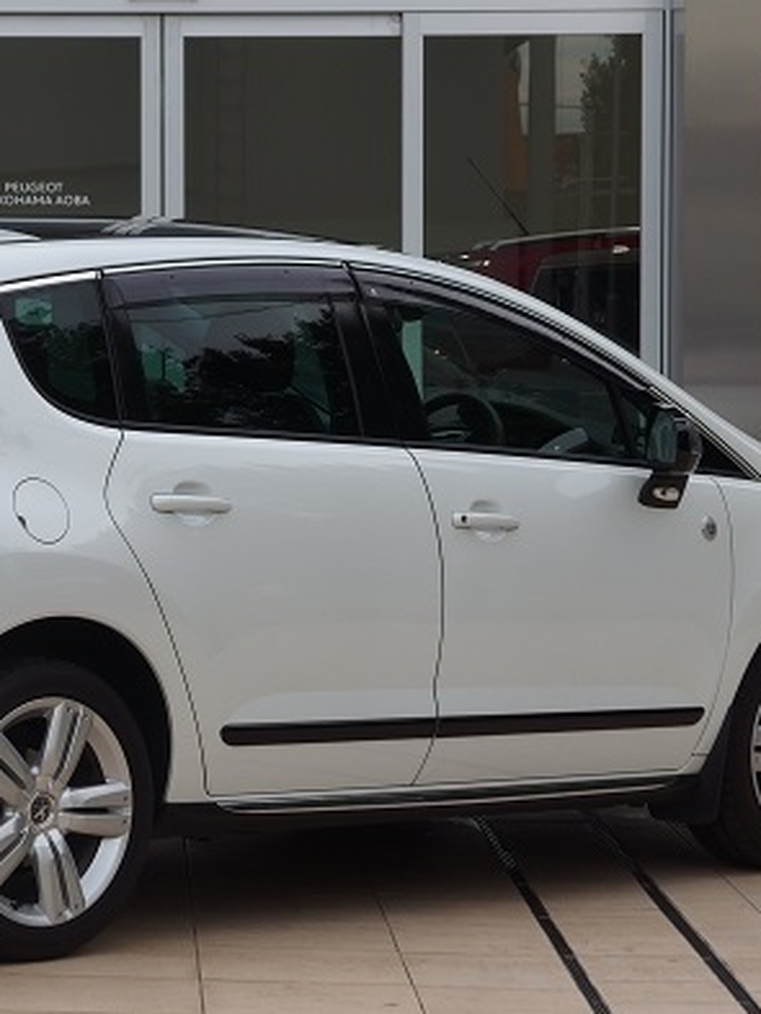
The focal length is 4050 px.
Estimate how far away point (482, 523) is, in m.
9.423
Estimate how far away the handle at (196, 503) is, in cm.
880.4
